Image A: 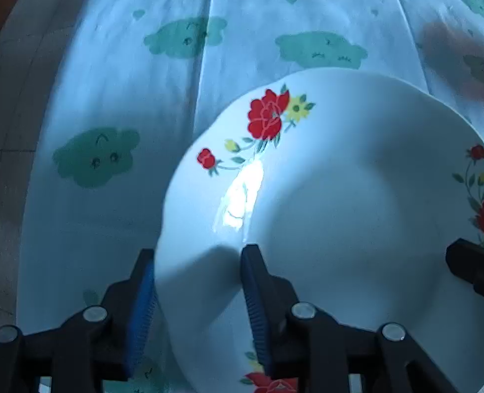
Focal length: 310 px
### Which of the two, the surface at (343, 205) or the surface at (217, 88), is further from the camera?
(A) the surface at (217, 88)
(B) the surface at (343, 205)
A

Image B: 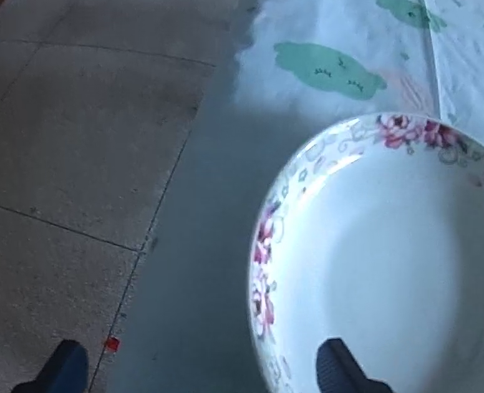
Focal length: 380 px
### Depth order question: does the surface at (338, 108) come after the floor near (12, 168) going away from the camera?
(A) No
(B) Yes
A

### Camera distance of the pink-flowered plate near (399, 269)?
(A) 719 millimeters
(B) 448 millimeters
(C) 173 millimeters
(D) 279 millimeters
C

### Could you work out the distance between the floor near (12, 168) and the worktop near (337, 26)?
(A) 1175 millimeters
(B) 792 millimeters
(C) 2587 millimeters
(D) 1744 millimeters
A

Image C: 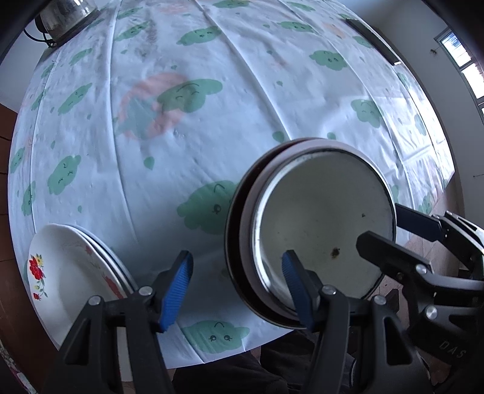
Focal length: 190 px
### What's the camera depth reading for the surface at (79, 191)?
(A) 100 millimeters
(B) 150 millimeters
B

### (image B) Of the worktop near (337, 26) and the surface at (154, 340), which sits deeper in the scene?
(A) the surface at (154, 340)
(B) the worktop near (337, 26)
B

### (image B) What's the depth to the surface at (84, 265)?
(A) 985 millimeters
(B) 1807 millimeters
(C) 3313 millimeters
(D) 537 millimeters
A

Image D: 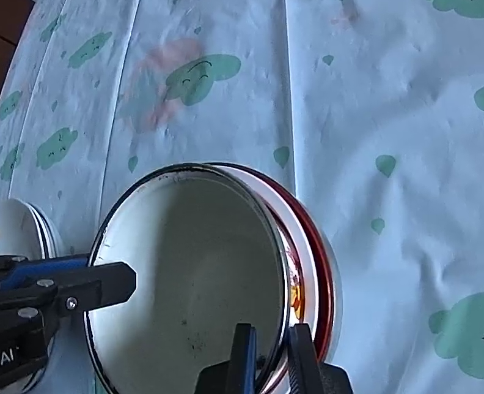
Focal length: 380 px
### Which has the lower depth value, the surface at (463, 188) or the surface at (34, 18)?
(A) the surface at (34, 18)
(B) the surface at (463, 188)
B

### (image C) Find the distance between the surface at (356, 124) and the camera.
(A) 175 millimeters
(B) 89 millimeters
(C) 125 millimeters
A

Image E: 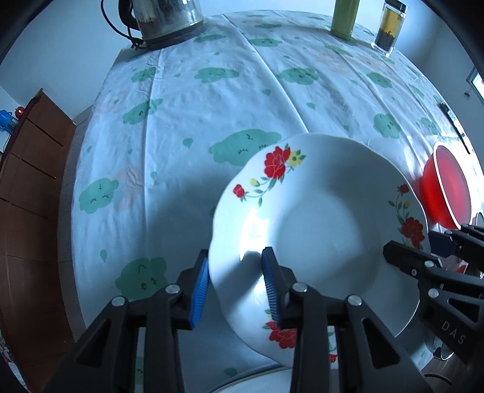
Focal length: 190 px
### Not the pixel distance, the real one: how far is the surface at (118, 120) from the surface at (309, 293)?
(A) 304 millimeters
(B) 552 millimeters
A

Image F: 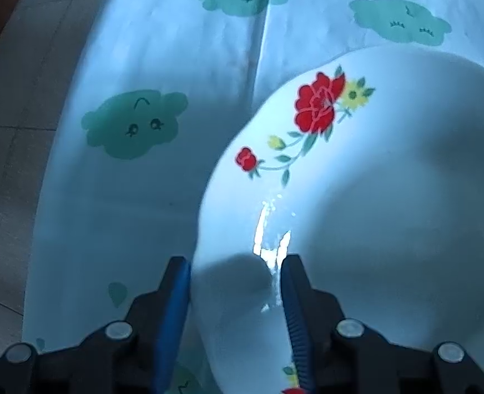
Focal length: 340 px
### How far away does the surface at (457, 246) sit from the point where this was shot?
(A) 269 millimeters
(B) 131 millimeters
B

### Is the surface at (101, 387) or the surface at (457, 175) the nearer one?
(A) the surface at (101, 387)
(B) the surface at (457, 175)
A

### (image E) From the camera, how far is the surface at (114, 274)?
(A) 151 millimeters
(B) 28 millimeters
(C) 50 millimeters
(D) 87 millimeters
A

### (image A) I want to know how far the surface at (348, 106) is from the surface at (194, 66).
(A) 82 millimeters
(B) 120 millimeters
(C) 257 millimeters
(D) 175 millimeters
B

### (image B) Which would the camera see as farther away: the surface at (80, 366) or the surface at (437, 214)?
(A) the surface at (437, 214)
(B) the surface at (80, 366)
A

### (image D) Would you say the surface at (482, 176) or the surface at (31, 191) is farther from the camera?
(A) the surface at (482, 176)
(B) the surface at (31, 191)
B

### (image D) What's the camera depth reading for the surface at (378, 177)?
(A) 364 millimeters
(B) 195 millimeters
B

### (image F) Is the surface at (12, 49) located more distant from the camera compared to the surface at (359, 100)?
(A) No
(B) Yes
B

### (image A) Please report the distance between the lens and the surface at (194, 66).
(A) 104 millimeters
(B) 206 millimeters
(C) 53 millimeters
B

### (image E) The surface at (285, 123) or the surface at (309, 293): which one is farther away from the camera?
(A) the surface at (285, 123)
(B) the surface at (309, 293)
A

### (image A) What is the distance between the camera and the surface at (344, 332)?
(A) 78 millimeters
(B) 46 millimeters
A

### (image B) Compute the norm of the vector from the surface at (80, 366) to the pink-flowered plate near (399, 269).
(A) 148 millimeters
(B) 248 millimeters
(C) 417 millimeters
A

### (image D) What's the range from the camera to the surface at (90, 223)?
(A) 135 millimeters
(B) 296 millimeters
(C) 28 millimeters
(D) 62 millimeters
B

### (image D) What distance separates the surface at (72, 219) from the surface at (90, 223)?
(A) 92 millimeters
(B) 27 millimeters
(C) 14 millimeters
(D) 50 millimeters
B

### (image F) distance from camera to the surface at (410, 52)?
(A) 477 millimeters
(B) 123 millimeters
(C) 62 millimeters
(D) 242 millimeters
B

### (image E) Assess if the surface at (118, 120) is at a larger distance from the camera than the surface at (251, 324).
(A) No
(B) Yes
B

